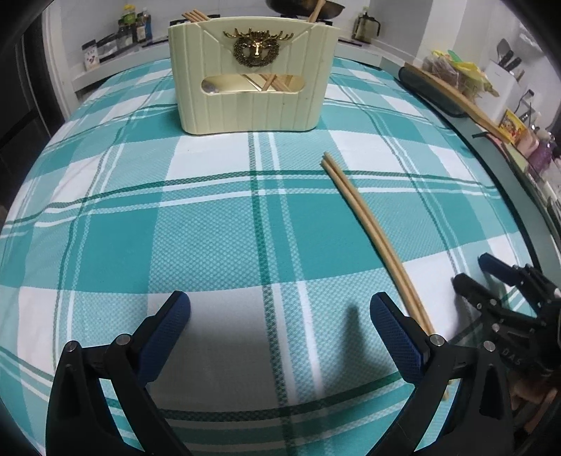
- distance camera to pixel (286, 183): 17.7cm
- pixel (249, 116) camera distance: 19.9cm
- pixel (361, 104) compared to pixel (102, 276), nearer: pixel (102, 276)
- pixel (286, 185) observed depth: 17.6cm
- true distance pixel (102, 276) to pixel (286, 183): 16.6cm
